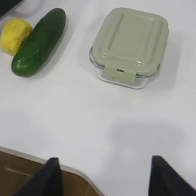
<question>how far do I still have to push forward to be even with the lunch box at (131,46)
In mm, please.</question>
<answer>340 mm</answer>
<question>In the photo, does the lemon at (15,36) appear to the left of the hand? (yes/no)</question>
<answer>Yes</answer>
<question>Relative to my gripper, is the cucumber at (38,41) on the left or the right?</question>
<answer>Left</answer>
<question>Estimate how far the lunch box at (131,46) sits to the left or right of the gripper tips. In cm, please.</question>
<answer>Right 4.7 cm</answer>
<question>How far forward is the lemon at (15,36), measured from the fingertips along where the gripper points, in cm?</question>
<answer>37.3 cm</answer>
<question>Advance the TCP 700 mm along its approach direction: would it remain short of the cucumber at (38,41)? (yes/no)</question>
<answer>No</answer>
